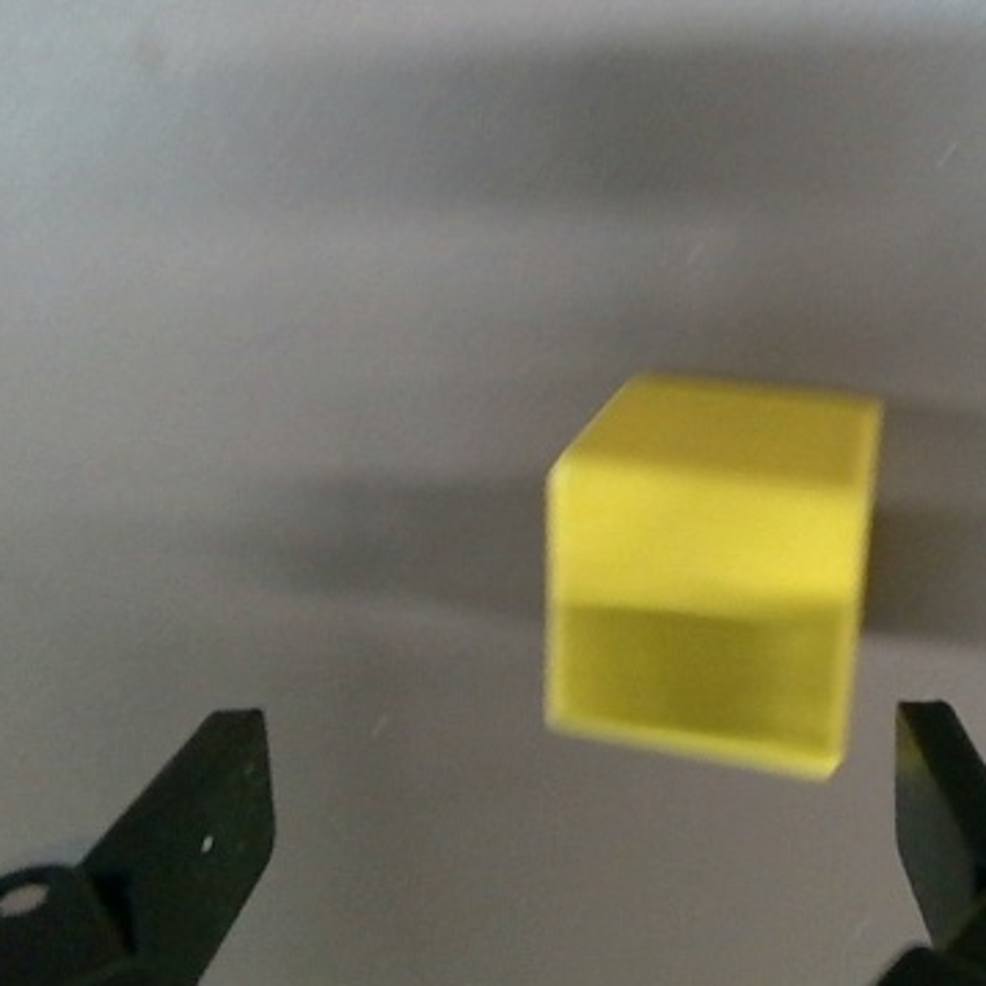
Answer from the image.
How much should the hand move up or down, in its own frame, to line up with the block, in cm? A rough figure will do. Don't use digits.
=> Up: two centimetres.
Report the depth value at the block. Give it in cm. A rough figure will do. Don't use digits.
=> Seventeen centimetres.
Is it a move to the right to line the TCP up with the block?
=> Yes.
